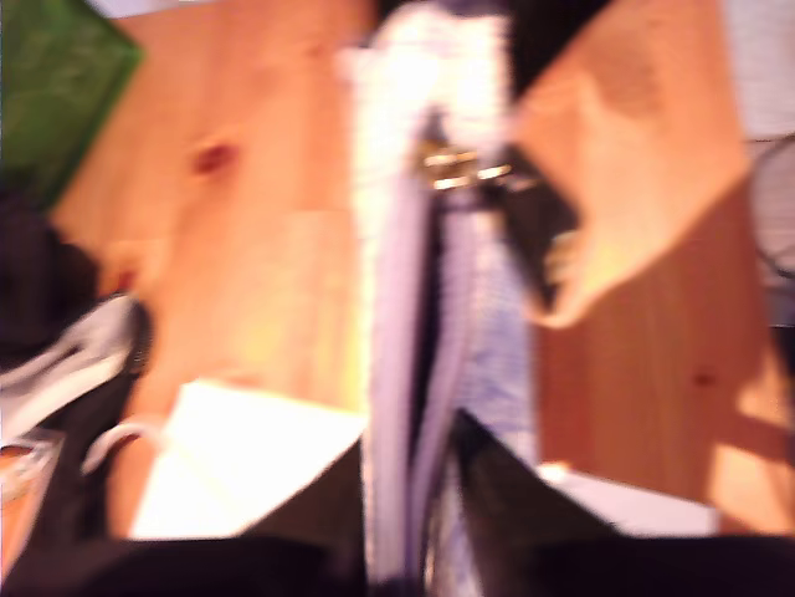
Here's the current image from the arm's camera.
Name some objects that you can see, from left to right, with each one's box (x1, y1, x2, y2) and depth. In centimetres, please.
green bag: [0, 0, 142, 209]; 41.2 cm
white paper sheet: [130, 382, 365, 539]; 33.4 cm
white paper sheet: [537, 465, 719, 537]; 27.2 cm

